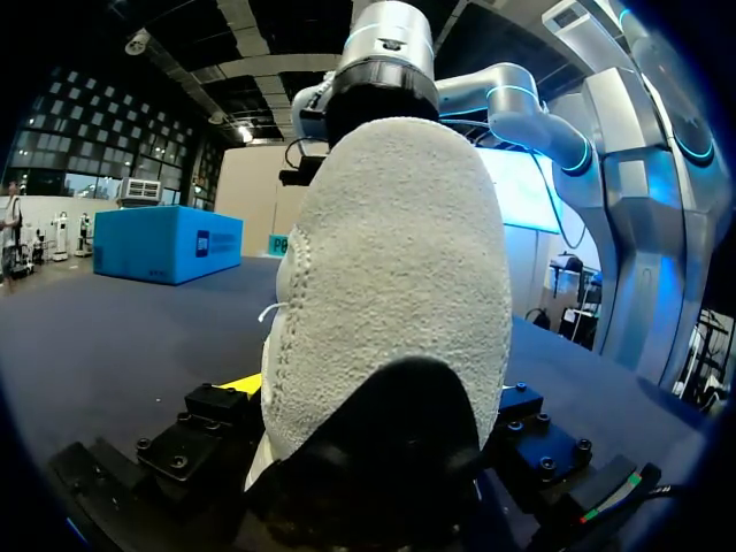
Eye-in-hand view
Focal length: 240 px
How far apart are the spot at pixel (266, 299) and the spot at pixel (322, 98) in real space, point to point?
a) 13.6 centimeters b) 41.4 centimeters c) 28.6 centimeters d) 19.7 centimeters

c

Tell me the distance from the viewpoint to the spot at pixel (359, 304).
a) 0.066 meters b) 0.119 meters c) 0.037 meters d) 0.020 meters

a

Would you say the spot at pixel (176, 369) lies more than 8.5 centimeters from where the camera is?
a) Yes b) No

a

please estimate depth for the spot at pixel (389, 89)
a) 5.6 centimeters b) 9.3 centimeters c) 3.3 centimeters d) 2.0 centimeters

b

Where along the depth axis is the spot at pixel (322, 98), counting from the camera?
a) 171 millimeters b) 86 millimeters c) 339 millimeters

a

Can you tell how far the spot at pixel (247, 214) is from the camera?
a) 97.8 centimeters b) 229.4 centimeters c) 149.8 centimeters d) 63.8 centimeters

b

